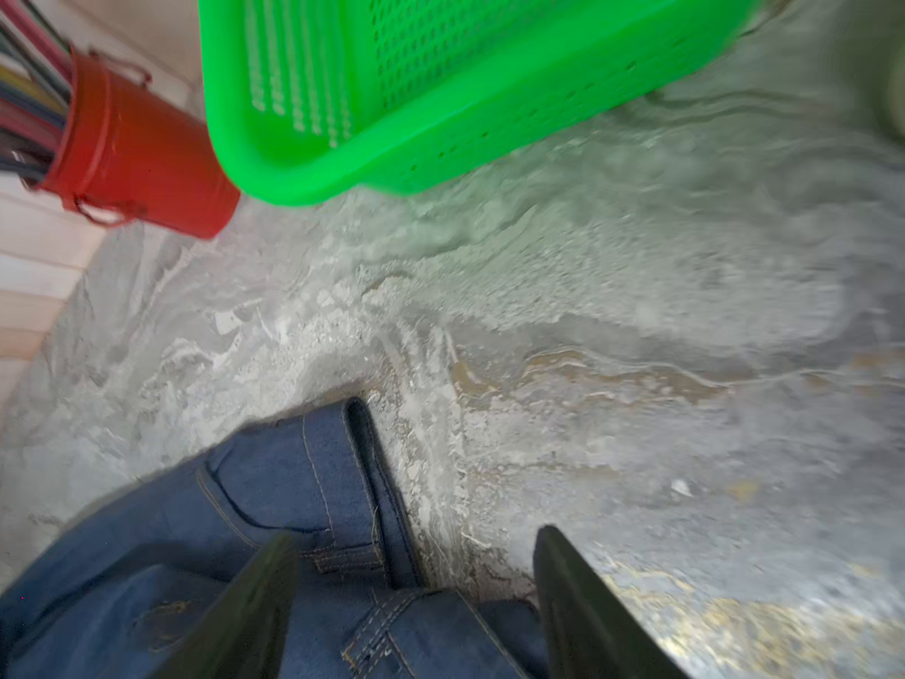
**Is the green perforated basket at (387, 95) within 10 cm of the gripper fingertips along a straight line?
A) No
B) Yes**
A

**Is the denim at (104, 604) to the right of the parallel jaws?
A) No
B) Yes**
A

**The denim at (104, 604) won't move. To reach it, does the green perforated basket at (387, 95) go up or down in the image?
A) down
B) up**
A

